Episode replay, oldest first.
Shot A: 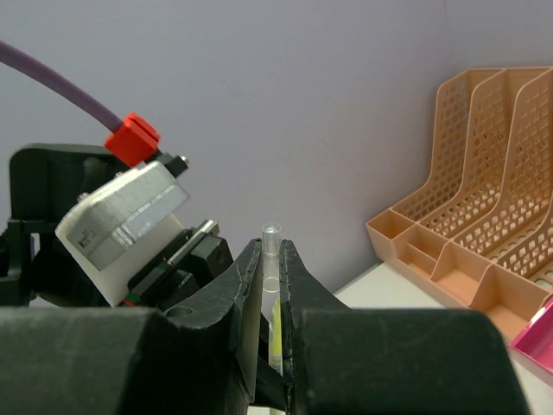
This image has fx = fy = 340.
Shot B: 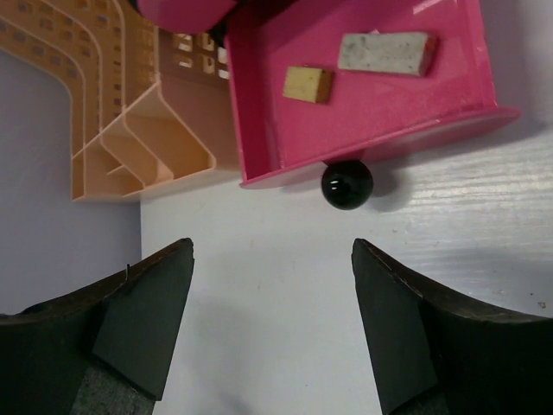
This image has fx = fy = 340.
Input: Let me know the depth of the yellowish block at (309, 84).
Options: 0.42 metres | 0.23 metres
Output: 0.23 metres
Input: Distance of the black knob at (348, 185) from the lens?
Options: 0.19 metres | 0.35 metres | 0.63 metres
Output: 0.19 metres
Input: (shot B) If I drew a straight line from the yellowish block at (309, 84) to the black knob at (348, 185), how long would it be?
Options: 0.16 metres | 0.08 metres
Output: 0.08 metres
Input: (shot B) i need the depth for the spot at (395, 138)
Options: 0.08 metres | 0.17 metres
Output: 0.17 metres
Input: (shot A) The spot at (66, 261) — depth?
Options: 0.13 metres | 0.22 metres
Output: 0.22 metres
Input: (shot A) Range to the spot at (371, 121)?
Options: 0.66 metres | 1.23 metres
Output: 0.66 metres
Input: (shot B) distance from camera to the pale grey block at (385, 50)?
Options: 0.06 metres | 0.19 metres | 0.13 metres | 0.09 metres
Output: 0.19 metres
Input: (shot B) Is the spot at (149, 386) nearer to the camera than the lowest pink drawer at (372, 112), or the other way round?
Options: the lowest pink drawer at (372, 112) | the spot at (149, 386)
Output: the spot at (149, 386)
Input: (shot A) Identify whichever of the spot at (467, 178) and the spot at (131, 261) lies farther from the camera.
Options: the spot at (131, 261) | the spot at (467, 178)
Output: the spot at (467, 178)
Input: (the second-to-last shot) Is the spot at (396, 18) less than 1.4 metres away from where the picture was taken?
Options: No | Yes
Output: Yes
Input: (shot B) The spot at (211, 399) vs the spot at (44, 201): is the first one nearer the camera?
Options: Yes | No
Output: Yes
